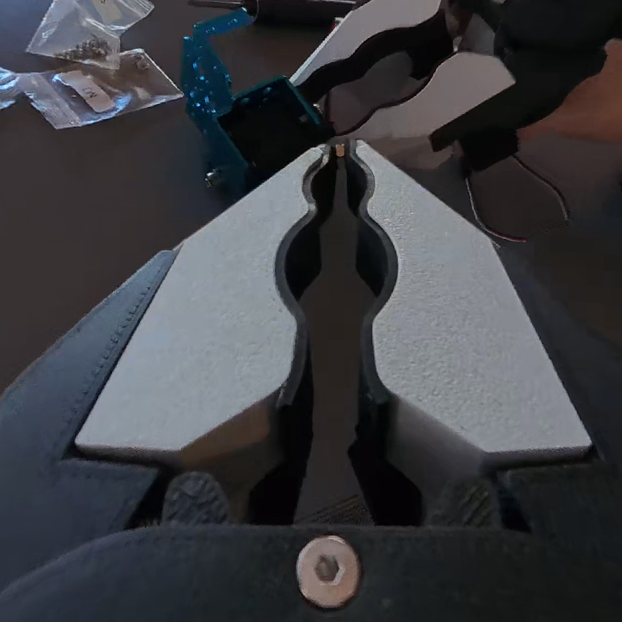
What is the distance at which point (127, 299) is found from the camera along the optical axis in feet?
0.292

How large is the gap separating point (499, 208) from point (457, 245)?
20.6 centimetres

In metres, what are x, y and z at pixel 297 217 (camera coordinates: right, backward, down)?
(-0.002, -0.103, -0.019)

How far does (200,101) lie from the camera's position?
8.38 inches

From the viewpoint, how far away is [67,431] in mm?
73

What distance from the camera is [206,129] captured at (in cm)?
21.5

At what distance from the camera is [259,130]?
0.198m

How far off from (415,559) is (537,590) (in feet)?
0.036

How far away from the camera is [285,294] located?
3.50 inches

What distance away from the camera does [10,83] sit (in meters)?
0.225

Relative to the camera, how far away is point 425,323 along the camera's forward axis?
82mm

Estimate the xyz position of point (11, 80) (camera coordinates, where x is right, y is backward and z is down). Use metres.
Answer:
(-0.131, -0.226, -0.103)

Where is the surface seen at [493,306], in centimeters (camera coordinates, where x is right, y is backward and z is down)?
(2.9, -8.4, -0.2)

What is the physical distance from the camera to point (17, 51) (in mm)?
236

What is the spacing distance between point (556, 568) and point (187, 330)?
55 millimetres
